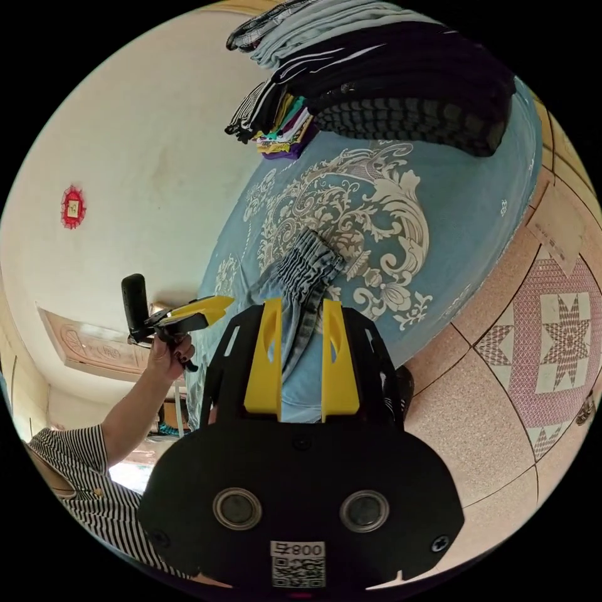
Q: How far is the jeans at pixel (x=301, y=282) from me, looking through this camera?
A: Approx. 0.234 metres
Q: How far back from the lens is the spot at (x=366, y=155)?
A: Approx. 0.218 metres
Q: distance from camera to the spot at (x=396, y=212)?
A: Approx. 0.172 metres
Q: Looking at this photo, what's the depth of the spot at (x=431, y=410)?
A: Approx. 0.470 metres
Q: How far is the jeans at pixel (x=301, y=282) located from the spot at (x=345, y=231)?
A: Approx. 0.095 metres
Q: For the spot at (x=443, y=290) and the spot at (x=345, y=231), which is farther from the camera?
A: The spot at (x=345, y=231)
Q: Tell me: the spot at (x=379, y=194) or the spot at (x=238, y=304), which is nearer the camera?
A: The spot at (x=379, y=194)
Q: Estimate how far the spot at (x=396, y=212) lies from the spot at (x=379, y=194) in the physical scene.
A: Approx. 0.045 metres
